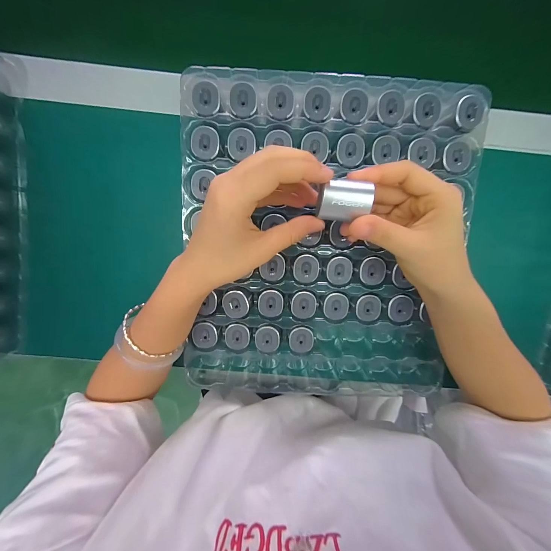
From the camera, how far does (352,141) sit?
24.4 centimetres

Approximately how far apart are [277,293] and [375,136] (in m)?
0.183

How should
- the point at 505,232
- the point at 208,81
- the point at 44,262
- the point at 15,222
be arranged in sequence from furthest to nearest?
1. the point at 505,232
2. the point at 44,262
3. the point at 15,222
4. the point at 208,81

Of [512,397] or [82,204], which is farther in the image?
[82,204]

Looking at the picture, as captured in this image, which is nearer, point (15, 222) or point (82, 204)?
point (15, 222)

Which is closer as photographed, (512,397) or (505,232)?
(512,397)

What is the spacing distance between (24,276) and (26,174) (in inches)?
4.69

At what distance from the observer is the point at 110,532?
15.7 centimetres

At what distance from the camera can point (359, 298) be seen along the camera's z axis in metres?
0.272

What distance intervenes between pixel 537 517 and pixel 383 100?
1.090ft

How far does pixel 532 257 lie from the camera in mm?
346

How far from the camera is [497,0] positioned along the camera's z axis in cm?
123.8

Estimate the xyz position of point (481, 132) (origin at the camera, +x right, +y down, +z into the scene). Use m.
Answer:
(0.200, -0.139, 0.243)

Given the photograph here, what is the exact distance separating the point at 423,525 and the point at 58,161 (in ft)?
1.690

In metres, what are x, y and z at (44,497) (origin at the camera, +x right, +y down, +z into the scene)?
(-0.159, 0.153, 0.173)

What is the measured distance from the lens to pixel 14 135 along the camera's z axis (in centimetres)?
27.6

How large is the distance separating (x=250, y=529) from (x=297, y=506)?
0.038m

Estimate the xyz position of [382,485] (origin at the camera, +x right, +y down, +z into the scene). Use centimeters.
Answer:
(8.9, 17.5, 20.9)

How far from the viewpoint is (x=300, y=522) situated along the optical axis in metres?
0.187

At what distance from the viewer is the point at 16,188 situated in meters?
0.280

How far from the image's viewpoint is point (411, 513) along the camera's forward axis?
0.622ft

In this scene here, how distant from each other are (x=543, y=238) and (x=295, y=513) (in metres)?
0.436

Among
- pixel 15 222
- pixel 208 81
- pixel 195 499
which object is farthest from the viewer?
pixel 15 222
